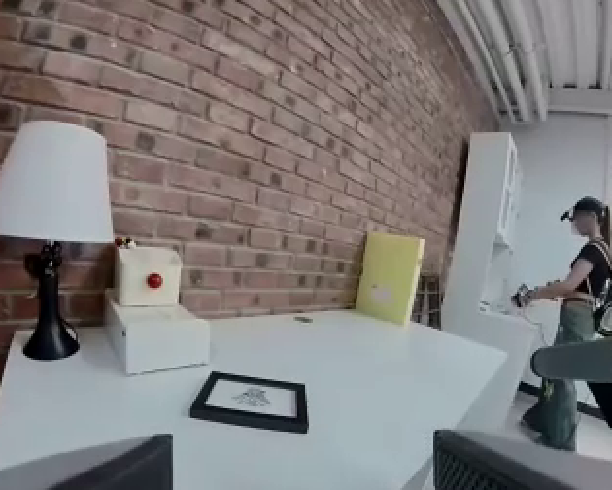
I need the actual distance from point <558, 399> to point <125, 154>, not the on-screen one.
approx. 247.4 centimetres
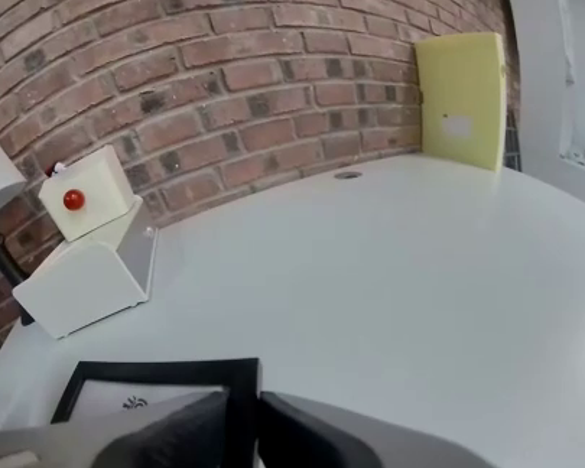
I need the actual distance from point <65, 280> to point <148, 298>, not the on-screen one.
approx. 8.9 centimetres
